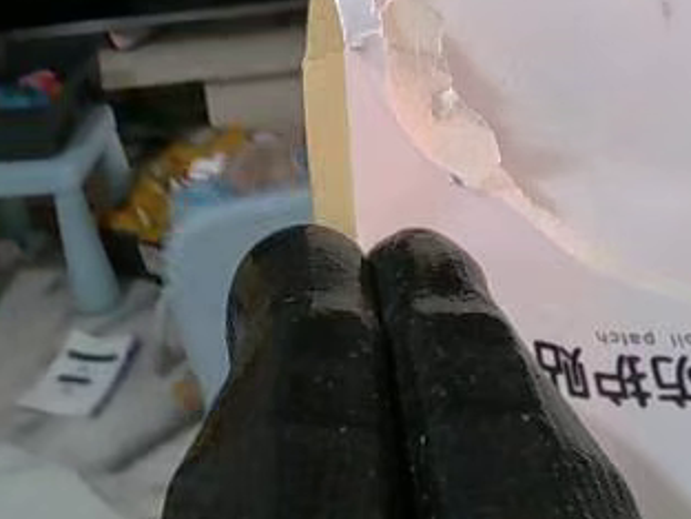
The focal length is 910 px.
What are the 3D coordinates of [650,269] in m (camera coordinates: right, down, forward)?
(0.045, 0.001, 0.135)

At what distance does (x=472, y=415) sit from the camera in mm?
66

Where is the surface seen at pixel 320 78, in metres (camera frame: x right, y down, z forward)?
(-0.004, -0.028, 0.136)

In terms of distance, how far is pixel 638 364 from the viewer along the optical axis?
4.72 inches

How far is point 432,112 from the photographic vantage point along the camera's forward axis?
0.449 ft

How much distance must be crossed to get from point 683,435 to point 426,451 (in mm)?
59

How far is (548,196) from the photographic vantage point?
13.9 centimetres

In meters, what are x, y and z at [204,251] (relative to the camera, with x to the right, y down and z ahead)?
(-0.096, -0.006, 0.611)

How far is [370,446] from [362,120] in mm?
72

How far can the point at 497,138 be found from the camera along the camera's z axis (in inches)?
5.54

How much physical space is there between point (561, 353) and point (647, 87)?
0.203 ft

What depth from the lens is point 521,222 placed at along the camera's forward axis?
0.435 feet

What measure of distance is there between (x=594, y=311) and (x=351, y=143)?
0.133ft

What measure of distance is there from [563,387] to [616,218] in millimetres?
38

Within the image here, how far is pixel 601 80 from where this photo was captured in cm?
15.4

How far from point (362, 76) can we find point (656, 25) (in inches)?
2.43

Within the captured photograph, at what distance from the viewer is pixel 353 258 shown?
0.095 m

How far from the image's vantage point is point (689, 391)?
118 mm
